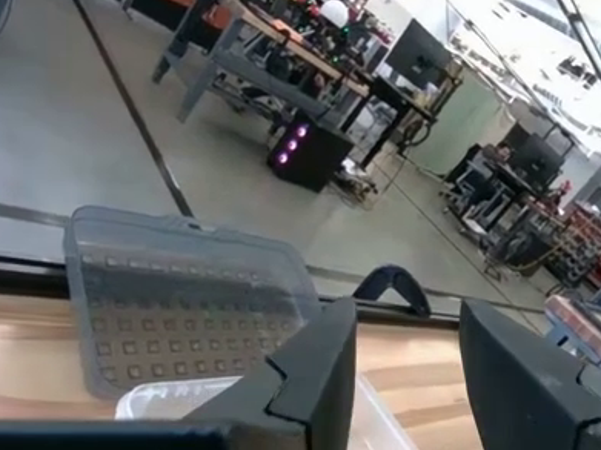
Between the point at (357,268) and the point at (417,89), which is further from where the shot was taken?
the point at (417,89)

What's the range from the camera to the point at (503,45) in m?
roughly 5.29 m

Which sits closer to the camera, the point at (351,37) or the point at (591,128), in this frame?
the point at (351,37)

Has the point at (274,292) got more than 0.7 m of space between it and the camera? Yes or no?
no

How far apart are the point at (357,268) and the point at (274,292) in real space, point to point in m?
roughly 3.02 m

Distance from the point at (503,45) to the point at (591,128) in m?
roughly 1.32 m

